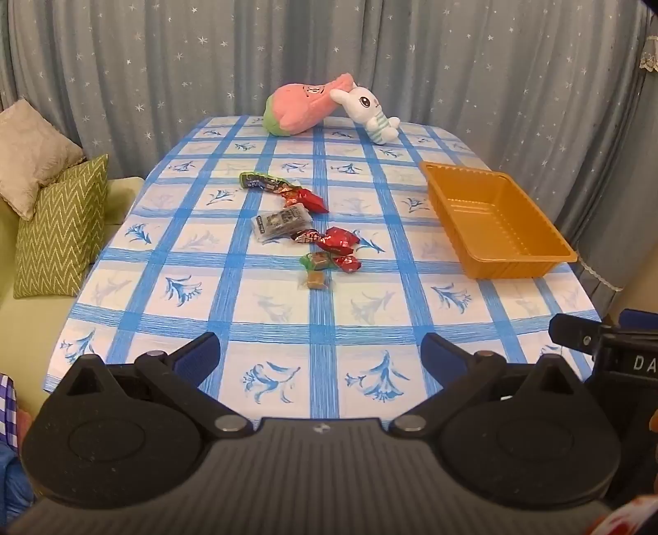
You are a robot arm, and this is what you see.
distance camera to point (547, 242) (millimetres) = 409
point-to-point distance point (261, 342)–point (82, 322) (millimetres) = 242
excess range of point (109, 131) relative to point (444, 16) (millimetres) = 208
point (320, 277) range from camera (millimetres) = 375
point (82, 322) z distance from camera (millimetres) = 300
